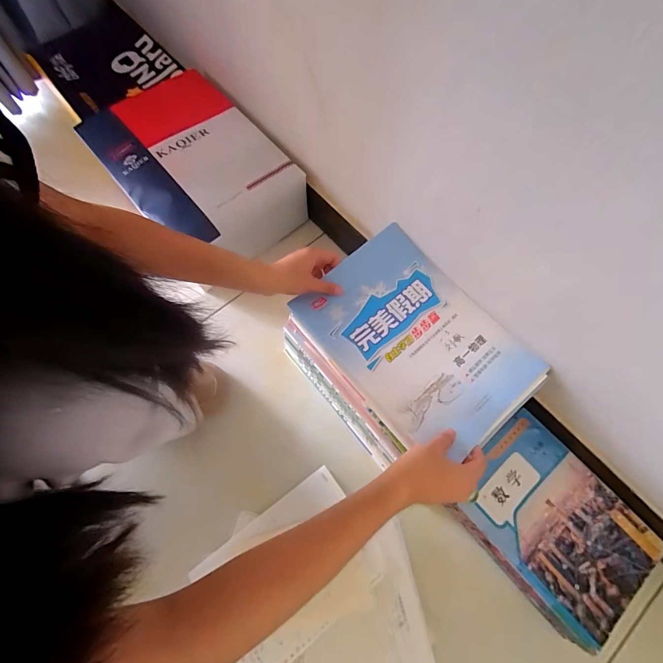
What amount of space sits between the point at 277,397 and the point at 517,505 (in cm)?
40.8

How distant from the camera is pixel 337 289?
0.514 meters

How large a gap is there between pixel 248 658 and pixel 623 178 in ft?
2.414

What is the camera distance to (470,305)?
0.522 metres

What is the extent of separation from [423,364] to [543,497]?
270 mm

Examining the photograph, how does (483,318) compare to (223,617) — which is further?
(483,318)

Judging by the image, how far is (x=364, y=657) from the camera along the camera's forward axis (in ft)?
1.592

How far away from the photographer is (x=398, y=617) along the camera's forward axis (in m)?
0.502

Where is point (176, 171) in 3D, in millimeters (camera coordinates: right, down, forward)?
(-259, -267, 612)

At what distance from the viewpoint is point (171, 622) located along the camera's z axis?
0.231 metres

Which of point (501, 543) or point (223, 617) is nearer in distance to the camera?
point (223, 617)

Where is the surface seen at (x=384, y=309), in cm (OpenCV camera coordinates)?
(7.4, -3.1, 51.3)

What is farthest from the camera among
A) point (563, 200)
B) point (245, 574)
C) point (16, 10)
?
point (16, 10)

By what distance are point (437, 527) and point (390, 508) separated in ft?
0.958

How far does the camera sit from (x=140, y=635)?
0.719ft

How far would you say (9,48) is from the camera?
2.039 feet

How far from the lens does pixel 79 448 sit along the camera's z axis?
23.5 cm

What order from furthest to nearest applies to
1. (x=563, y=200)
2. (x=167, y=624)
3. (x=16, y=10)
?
(x=16, y=10) → (x=563, y=200) → (x=167, y=624)

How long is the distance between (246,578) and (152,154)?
641 millimetres

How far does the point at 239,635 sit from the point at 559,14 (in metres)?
0.506

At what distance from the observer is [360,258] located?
53.5 centimetres

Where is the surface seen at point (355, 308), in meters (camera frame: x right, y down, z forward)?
(0.034, -0.032, 0.511)

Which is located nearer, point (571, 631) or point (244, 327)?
point (571, 631)
